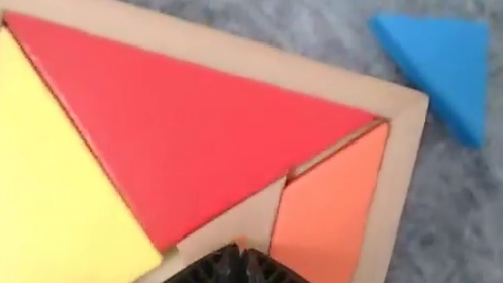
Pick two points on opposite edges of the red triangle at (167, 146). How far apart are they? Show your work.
Physical size ≈ 4.5 cm
Endpoints: (144, 228), (191, 63)
Size in pixels = √((191 - 144)² + (228 - 63)²) = 172 px
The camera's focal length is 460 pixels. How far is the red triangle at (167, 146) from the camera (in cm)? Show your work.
Distance = focal length × physical size / size in pixels = 460 × 4.5 / 172 = 12.0 cm
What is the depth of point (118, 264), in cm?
12.2
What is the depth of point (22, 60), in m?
0.113
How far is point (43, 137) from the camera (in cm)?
11.5
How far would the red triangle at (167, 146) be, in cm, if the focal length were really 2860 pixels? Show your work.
Distance = focal length × physical size / size in pixels = 2860 × 4.5 / 172 = 74.8 cm
